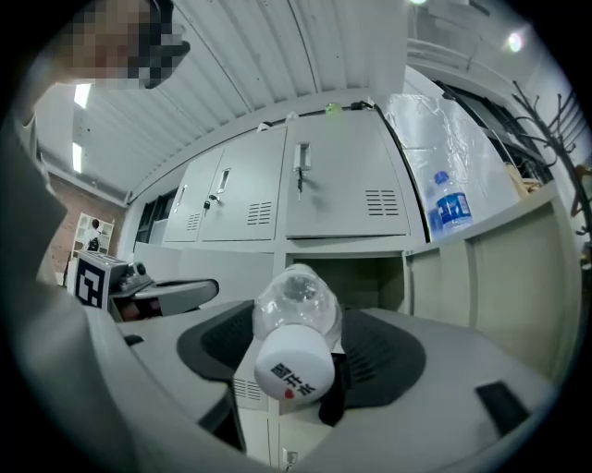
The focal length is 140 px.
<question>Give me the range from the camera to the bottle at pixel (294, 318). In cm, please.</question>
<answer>7.0 centimetres</answer>
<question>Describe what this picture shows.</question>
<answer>A fisheye view from a gripper shows a clear plastic bottle with a white cap between black gripper fingers, in front of grey metal lockers in a room with a white ridged ceiling.</answer>
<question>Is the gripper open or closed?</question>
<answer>It is partly open, with its fingers on either side of an object.</answer>
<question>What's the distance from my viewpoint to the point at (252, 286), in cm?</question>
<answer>28.9 centimetres</answer>
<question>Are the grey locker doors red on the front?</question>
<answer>No, they are grey.</answer>
